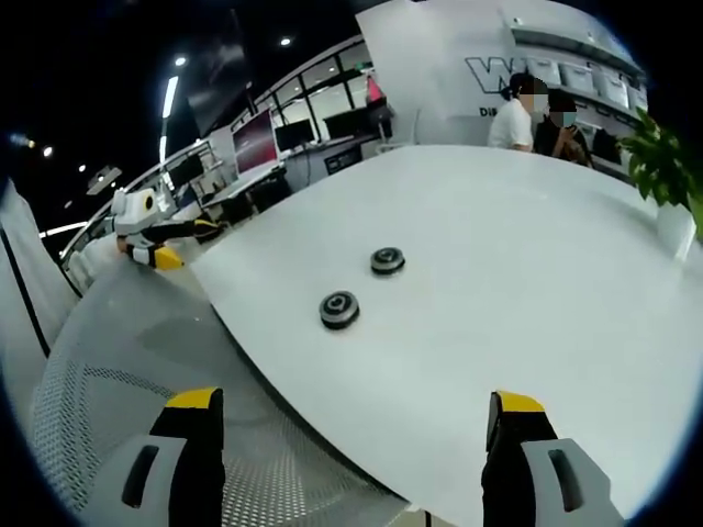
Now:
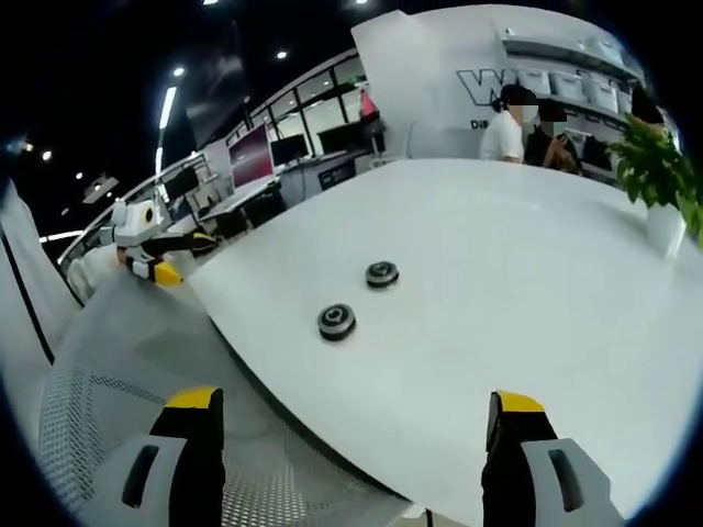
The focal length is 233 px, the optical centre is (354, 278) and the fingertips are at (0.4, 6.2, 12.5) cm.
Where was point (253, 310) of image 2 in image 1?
[255, 297]
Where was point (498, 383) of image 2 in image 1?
[500, 379]
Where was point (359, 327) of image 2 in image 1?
[363, 316]
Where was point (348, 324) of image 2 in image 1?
[351, 313]
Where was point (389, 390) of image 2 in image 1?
[392, 382]
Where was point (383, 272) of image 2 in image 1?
[389, 259]
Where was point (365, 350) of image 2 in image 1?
[368, 339]
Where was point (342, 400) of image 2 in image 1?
[343, 391]
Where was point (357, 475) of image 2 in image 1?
[355, 471]
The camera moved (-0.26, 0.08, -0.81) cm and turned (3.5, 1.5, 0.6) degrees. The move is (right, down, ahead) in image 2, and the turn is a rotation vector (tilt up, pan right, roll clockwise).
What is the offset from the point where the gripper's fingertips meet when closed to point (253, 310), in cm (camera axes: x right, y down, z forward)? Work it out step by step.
Match in image 1: (255, 297)
Lens distortion: small
Without the rotation = (255, 297) rotated by (-3.5, -1.5, -0.6) degrees = (247, 313)
Parallax in x = 247 - 253 = -6 px, too small to triangulate
Depth by eye ≈ 33.1 cm
Right of the camera ≈ -15.6 cm
Down from the camera ≈ 4.9 cm
Offset = (right, down, depth) - fingertips = (-15.6, 4.9, 33.1) - (0.4, 6.2, 12.5) = (-16.0, -1.3, 20.6) cm
Between the fingers? no
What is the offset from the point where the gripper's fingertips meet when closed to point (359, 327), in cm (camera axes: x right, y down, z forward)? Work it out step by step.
Match in image 1: (363, 316)
Lens distortion: small
Without the rotation = (363, 316) rotated by (-3.5, -1.5, -0.6) degrees = (357, 331)
Parallax in y = 331 - 327 = 4 px, too small to triangulate
Depth by eye ≈ 25.5 cm
Right of the camera = (x - centre x) * depth / focal length = (359 - 354) * 25.5 / 233 = 0.5 cm
Down from the camera = (y - centre y) * depth / focal length = (327 - 278) * 25.5 / 233 = 5.4 cm
Offset = (right, down, depth) - fingertips = (0.5, 5.4, 25.5) - (0.4, 6.2, 12.5) = (0.1, -0.8, 13.0) cm
Between the fingers? no
